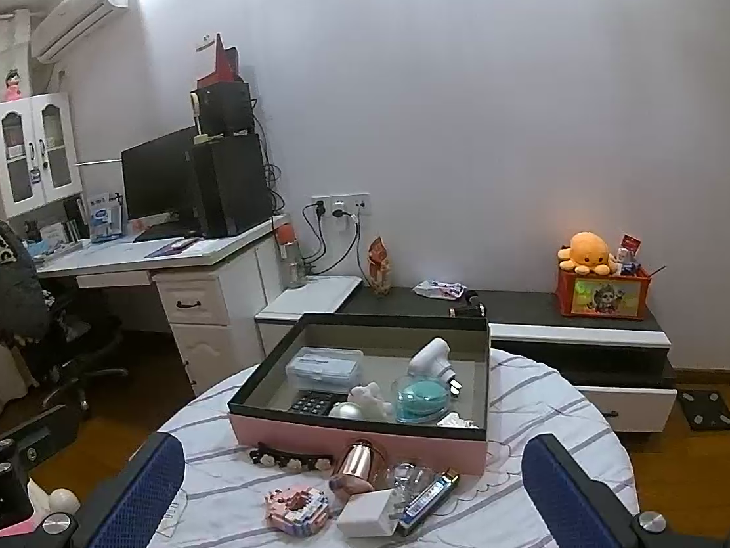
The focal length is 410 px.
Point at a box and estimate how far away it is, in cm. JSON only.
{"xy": [260, 416], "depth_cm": 42.9}
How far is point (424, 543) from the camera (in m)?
0.310
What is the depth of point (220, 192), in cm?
136.1
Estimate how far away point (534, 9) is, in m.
1.011
